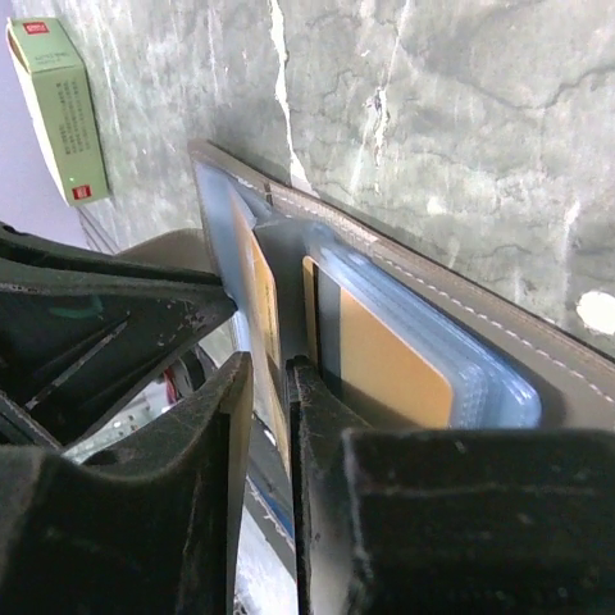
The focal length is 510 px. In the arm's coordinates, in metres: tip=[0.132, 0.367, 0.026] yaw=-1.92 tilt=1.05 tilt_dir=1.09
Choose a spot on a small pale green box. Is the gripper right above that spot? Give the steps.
Small pale green box: at (50, 67)
Going straight down, the gripper lands at: (320, 342)
Gap right in the picture ≈ -0.252 m
Gap up in the picture ≈ 0.011 m
Picture right, in the arm's axes = (cos(yaw), sin(yaw)) = (cos(-1.92), sin(-1.92)) = (-0.342, -0.940)
Picture up, in the arm's axes = (-sin(yaw), cos(yaw)) = (0.940, -0.342)
Move = gap right × picture right + gap up × picture up = -0.252 × (-0.342, -0.940) + 0.011 × (0.940, -0.342) = (0.097, 0.233) m
New position = tip + move = (0.132, 0.367) + (0.097, 0.233) = (0.229, 0.600) m
Distance to move = √(0.097² + 0.233²) = 0.252 m
Lined up (within 0.02 m)? 0.252 ≥ 0.02, so no
